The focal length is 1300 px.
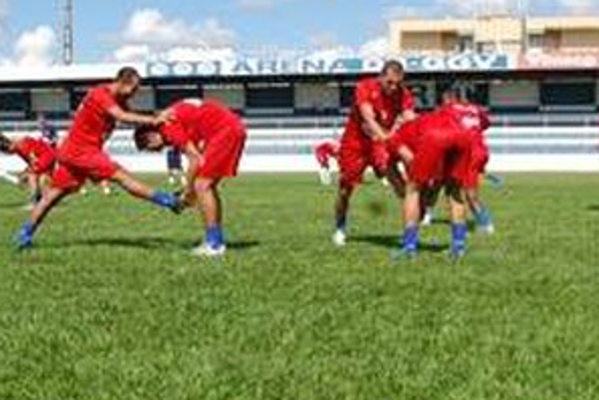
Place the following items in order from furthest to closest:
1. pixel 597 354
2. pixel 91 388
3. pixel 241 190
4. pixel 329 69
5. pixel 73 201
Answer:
pixel 329 69 > pixel 241 190 > pixel 73 201 > pixel 597 354 > pixel 91 388

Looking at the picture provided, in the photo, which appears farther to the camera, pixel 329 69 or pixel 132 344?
pixel 329 69

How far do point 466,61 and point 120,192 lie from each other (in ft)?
117

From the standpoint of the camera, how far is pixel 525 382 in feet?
19.2

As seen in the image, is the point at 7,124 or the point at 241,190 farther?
the point at 7,124

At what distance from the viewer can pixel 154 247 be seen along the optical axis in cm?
1275

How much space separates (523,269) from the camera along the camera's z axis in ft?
35.1

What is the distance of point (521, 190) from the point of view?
30.1 metres

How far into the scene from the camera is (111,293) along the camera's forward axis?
8.74 m

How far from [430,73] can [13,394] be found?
186 feet

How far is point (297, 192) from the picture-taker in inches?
1145

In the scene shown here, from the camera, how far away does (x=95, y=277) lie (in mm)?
9804

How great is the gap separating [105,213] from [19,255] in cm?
784

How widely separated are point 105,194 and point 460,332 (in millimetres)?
20359

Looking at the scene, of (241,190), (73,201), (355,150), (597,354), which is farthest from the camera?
(241,190)

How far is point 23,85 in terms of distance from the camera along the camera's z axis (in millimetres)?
66207

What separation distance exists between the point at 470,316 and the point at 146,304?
2.03 meters

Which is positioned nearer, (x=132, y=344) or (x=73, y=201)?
(x=132, y=344)

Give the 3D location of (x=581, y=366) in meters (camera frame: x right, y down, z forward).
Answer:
(1.33, 0.79, 6.25)

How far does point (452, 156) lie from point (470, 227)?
4638 mm

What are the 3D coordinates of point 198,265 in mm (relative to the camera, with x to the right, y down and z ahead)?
(-831, 540, 10670)

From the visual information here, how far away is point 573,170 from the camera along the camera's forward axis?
55814 mm

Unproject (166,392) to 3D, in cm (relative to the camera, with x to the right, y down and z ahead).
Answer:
(-56, 81, 547)
